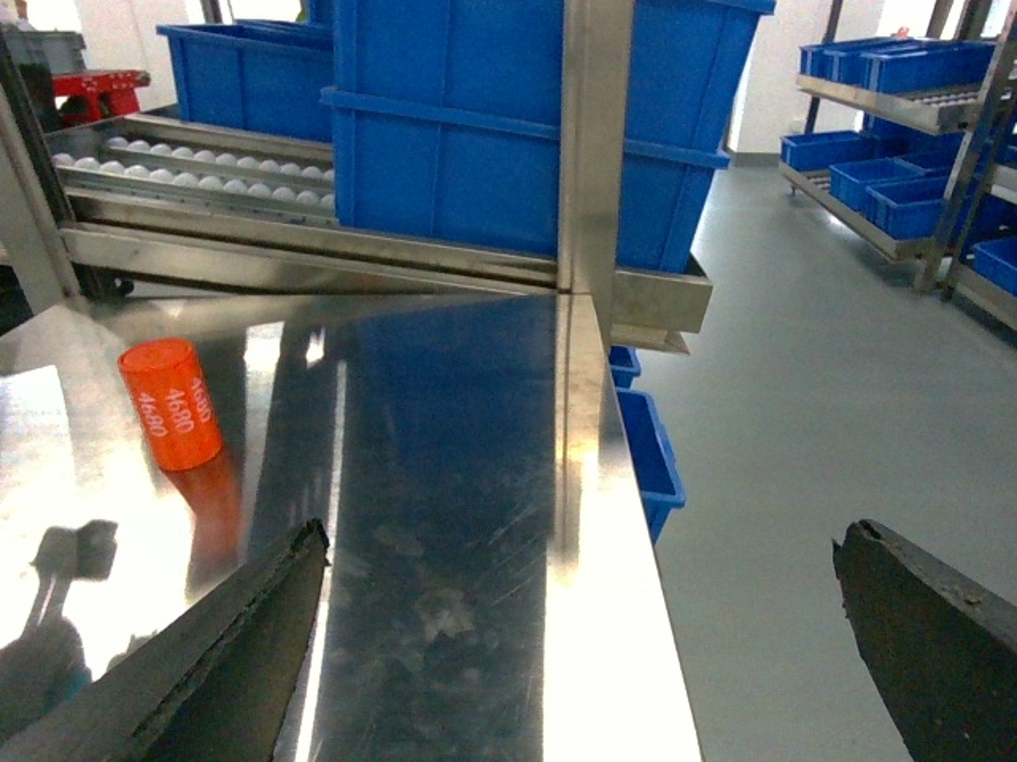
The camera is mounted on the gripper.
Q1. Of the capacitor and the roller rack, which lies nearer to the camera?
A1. The capacitor

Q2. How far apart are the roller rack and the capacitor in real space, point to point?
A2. Roughly 83.9 centimetres

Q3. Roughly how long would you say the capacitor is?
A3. Roughly 9.3 centimetres

